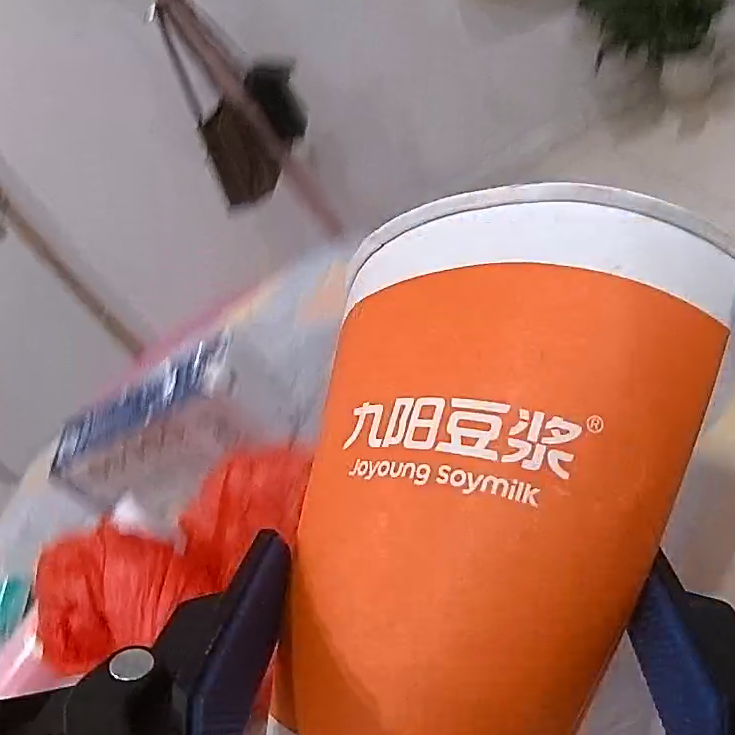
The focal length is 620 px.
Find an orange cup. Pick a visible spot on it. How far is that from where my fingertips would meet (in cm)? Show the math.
Where the fingertips would meet: pixel (464, 562), depth ≈ 12.9 cm
Orange cup: pixel (534, 341), depth ≈ 9.1 cm
Ahead = object depth − fingertip depth = 9.1 − 12.9 = -3.8 cm
Right of the fingertips ≈ 1.0 cm
Down from the fingertips ≈ -4.4 cm
Straight-line distance = √(ahead² + right² + down²) = √((-3.8)² + 1.0² + (-4.4)²) = 5.9 cm
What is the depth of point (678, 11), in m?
1.445
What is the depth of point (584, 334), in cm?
9.0
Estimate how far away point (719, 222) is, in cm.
131.3
